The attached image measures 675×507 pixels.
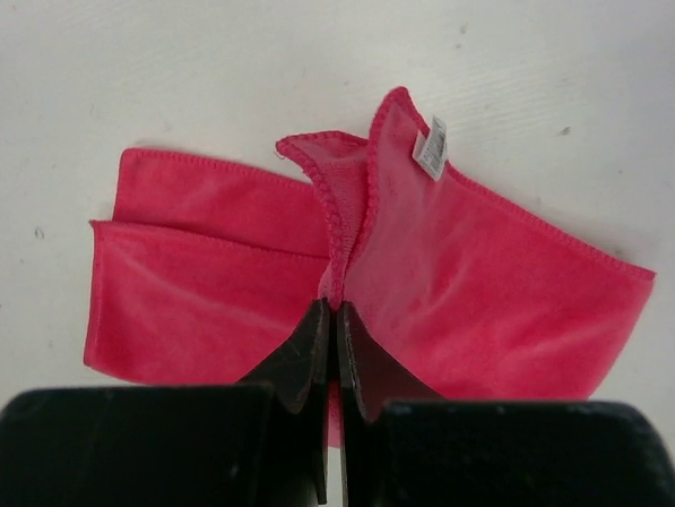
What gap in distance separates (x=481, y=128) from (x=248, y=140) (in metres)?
0.141

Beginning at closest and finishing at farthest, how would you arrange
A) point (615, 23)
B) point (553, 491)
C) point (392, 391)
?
point (553, 491), point (392, 391), point (615, 23)

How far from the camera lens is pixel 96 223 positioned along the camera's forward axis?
28.4cm

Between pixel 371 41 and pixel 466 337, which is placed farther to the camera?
pixel 466 337

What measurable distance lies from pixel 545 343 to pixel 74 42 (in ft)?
1.131

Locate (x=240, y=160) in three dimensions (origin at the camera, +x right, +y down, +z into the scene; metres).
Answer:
(-0.061, -0.058, 0.279)

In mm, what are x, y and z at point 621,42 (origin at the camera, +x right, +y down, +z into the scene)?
(158, -117, 245)

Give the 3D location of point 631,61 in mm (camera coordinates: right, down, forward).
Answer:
(165, -107, 247)

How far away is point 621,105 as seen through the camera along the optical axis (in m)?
0.253

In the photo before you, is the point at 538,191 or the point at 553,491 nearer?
the point at 553,491

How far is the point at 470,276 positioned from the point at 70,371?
294mm

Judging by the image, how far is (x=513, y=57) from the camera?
9.92 inches

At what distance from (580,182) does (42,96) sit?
339 millimetres

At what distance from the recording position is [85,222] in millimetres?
298

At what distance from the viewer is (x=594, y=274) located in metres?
0.263

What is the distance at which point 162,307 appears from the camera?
0.302 meters

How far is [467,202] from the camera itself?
0.865ft

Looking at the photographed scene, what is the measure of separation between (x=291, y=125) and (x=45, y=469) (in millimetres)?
259

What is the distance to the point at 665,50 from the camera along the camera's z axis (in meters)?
0.244

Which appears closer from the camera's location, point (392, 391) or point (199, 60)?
point (392, 391)

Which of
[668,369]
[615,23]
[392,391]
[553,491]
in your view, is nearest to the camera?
[553,491]

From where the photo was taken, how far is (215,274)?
0.954 feet

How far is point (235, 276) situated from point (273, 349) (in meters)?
0.054
